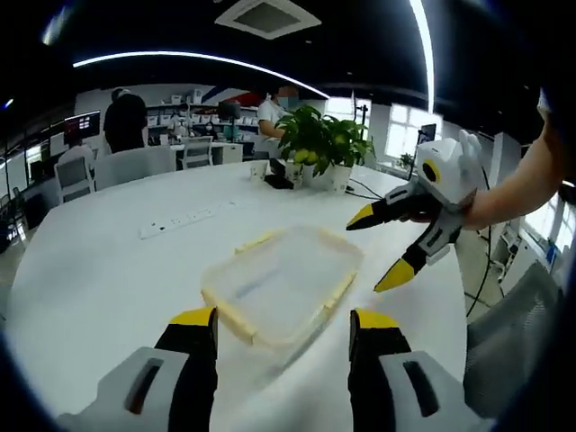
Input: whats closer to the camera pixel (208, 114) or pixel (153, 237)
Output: pixel (153, 237)
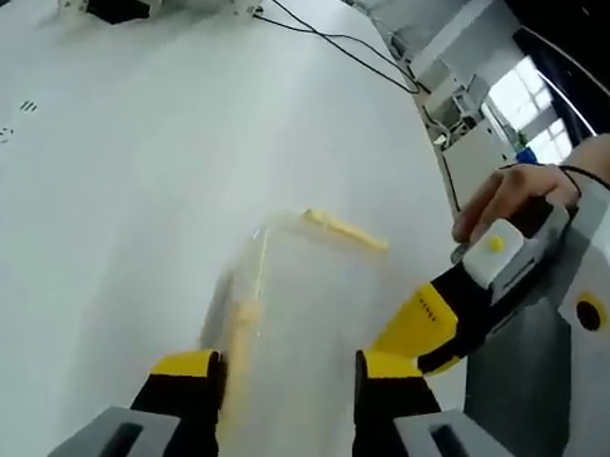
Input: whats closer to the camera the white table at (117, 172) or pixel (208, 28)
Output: white table at (117, 172)
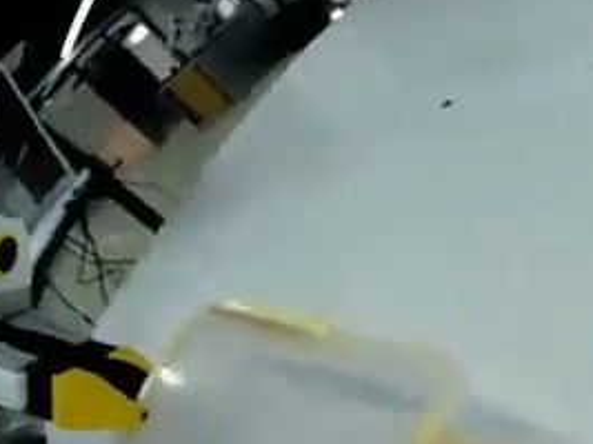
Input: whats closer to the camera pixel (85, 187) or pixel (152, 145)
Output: pixel (85, 187)
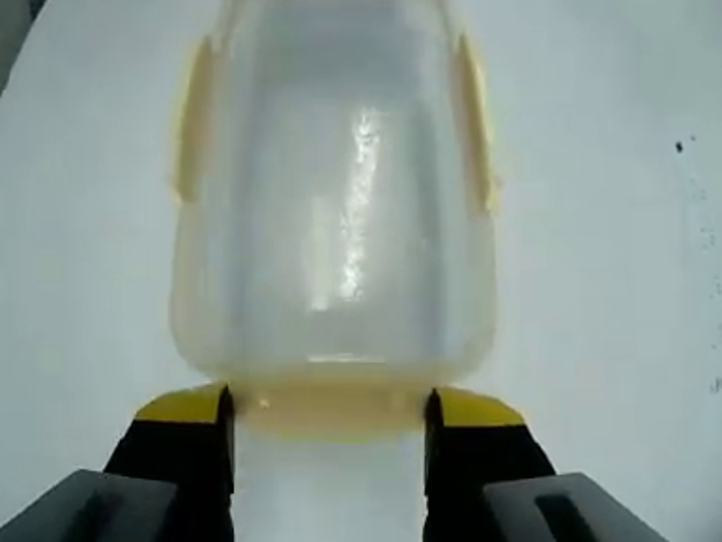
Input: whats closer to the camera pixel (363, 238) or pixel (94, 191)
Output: pixel (363, 238)
